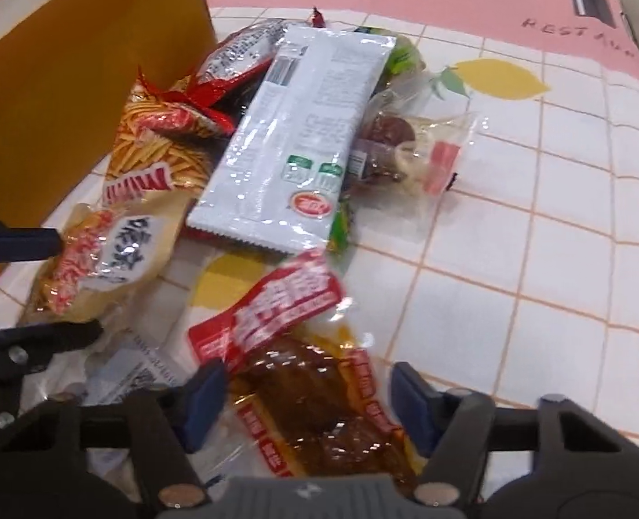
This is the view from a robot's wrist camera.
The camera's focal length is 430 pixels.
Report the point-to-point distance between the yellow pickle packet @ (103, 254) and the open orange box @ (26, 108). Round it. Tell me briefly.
~11cm
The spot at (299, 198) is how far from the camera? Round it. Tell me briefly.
About 19cm.
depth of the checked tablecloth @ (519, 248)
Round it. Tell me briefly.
That's 19cm.
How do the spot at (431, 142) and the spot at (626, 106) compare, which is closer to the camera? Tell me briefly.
The spot at (431, 142) is nearer the lens.
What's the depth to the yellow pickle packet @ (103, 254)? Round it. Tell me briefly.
18cm.
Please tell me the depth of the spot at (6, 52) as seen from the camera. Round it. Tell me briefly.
The camera is 17cm from the spot at (6, 52).
